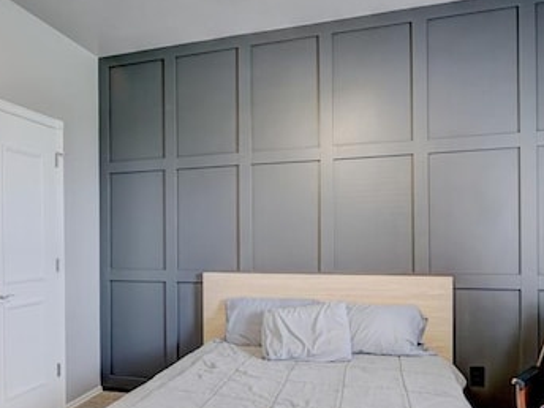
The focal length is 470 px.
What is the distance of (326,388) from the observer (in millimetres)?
2152

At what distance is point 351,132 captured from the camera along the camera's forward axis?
11.1 feet

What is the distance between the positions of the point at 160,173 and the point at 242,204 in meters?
0.74

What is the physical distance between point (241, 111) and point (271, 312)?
157 centimetres

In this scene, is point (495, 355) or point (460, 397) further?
point (495, 355)

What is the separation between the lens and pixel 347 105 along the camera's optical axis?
340 cm

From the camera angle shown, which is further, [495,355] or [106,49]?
[106,49]

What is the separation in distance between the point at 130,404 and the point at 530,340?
8.26ft

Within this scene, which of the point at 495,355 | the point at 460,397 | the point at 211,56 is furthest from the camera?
the point at 211,56

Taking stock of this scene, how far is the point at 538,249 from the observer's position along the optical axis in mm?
3070

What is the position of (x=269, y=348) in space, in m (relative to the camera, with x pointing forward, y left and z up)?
(2.66, 0.02, -0.84)

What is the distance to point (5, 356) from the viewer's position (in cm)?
268

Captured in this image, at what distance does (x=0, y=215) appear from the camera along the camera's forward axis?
2.69 m

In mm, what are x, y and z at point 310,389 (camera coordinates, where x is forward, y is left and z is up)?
(2124, -173, -862)

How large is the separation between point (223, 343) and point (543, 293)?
2.03 metres

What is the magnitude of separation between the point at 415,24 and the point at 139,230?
249cm

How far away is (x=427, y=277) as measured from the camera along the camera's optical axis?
10.4 feet

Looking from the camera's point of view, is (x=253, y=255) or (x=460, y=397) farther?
(x=253, y=255)

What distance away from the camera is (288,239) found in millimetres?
3445

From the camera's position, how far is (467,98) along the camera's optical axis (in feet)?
10.6

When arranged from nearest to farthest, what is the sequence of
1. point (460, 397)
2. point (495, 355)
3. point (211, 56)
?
point (460, 397) → point (495, 355) → point (211, 56)

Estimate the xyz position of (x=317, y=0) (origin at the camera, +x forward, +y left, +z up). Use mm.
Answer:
(3149, -273, 1296)

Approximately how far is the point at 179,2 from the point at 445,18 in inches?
68.5
